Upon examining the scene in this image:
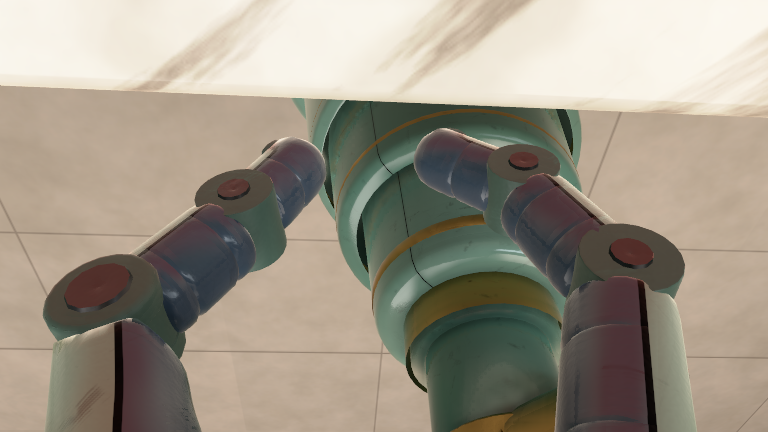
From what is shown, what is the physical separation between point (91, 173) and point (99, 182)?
2.6 centimetres

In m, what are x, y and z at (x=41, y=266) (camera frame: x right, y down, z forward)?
(-0.862, 0.127, 1.327)

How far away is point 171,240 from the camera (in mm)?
68

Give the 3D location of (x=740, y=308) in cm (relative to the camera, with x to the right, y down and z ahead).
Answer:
(102.3, 26.5, 151.4)

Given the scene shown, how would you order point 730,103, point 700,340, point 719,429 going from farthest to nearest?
point 719,429 > point 700,340 > point 730,103

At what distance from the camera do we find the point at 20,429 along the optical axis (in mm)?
1800

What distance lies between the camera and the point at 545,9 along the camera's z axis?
23.3cm

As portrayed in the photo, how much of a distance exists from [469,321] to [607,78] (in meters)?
0.182

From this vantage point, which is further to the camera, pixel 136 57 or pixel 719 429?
pixel 719 429

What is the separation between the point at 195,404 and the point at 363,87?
68.65 inches

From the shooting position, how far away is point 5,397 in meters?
1.679

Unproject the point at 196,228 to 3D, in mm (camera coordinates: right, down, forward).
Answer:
(-25, 2, 70)

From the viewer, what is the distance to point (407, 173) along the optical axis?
447mm

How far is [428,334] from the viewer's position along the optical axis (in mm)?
369

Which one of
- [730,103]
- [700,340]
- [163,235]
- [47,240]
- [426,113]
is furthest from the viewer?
[700,340]

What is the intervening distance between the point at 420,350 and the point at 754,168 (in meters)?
1.179

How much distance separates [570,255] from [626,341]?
0.051 ft

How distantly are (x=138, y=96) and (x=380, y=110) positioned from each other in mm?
756

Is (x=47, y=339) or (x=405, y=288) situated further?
(x=47, y=339)

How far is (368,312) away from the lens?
1.475 meters

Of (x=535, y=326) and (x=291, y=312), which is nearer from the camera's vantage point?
(x=535, y=326)

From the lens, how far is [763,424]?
193.3 cm

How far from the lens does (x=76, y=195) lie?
119.3 cm
